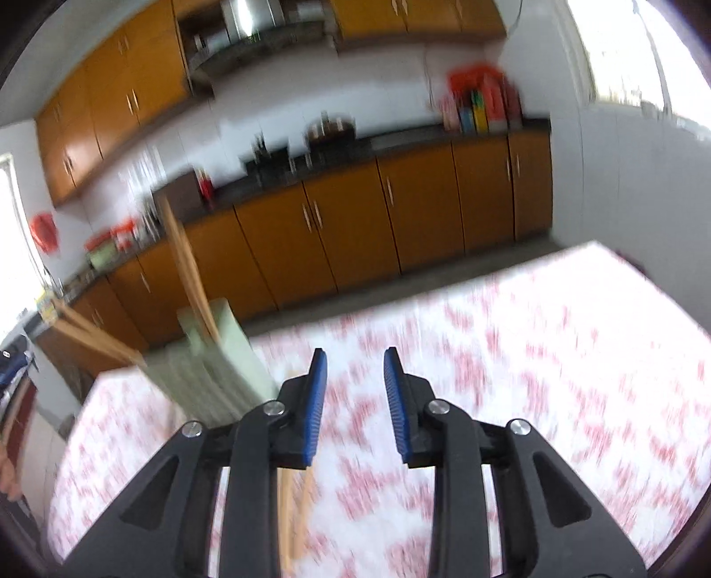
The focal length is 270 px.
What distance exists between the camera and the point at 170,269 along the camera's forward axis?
132.4 cm

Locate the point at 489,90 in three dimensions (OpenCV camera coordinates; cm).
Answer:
(81.5, -120.3, 116.1)

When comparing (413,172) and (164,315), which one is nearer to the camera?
(413,172)

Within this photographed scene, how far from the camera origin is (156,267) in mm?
1299

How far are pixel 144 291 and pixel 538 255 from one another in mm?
2501

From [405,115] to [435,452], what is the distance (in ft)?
6.389

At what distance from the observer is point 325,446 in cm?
25.1

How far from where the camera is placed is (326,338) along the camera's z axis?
39.8cm

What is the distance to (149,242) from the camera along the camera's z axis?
1235 millimetres

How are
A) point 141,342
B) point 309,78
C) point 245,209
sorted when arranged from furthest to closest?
point 141,342 → point 309,78 → point 245,209

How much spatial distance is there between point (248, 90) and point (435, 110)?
4.174 feet

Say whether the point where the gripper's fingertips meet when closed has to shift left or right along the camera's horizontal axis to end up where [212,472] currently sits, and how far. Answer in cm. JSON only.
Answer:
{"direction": "left", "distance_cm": 4.2}

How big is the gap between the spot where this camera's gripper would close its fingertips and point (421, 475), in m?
0.162

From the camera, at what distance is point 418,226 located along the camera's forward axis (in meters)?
1.401

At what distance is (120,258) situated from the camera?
1286mm

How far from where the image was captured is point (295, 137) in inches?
61.16

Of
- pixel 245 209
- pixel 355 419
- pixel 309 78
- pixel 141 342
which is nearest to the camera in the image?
pixel 355 419

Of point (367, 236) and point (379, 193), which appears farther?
point (367, 236)

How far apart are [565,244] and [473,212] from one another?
0.748 metres

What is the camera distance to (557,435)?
0.181 meters

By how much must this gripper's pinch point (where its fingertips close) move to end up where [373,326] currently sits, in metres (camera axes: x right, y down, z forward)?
(0.027, 0.016, 0.265)

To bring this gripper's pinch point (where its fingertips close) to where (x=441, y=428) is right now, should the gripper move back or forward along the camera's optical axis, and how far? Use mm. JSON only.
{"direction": "back", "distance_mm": 59}

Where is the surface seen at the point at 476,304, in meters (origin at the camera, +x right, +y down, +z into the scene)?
(0.180, 0.021, 0.376)

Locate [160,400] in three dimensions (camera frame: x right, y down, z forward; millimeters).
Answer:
(-327, 186, 348)

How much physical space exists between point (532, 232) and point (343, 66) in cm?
165.1

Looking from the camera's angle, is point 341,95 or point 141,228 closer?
point 341,95

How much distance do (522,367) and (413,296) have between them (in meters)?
1.172
